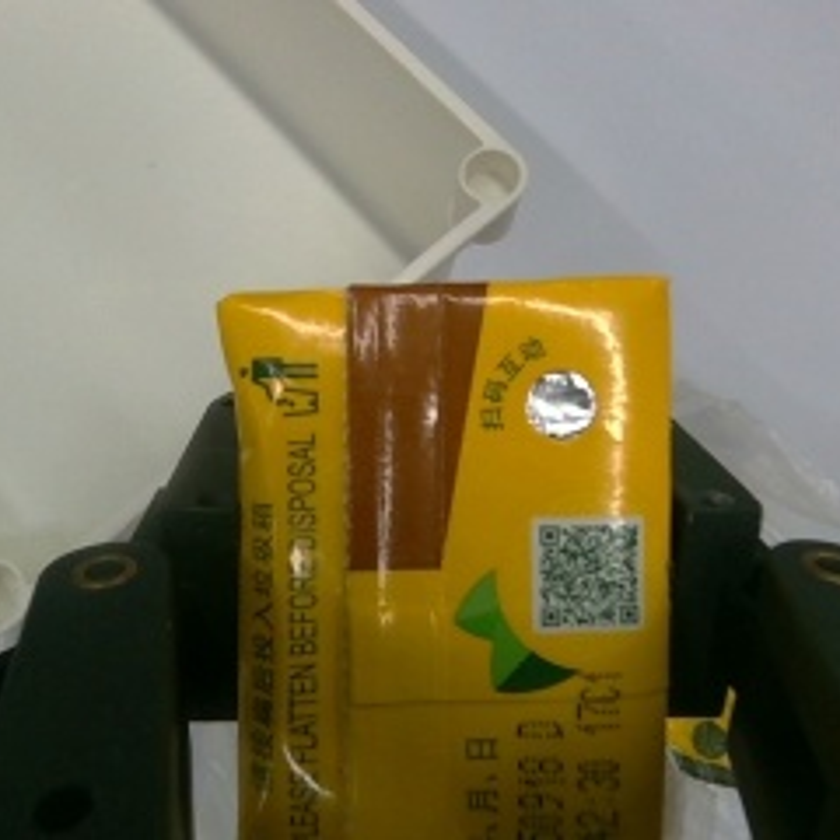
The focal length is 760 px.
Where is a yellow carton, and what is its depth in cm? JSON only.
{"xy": [449, 579], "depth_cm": 7.5}
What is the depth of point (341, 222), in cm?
29.4
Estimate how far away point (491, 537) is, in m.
0.075
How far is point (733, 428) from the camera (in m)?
0.267
